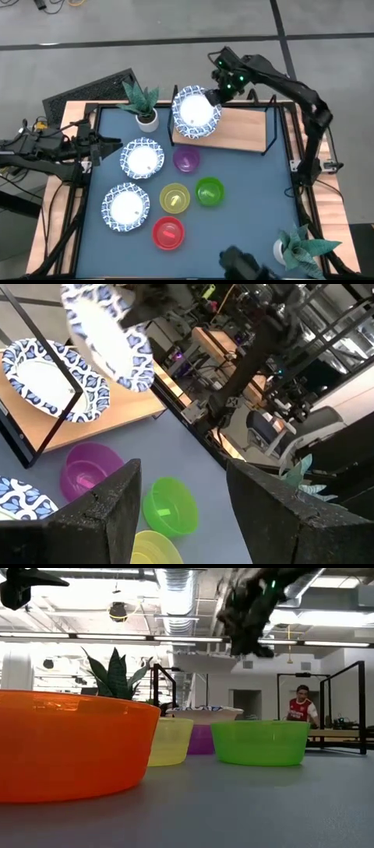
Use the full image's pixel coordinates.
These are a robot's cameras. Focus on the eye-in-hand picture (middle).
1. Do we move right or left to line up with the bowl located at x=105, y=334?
left
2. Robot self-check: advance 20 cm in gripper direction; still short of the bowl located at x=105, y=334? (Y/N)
Y
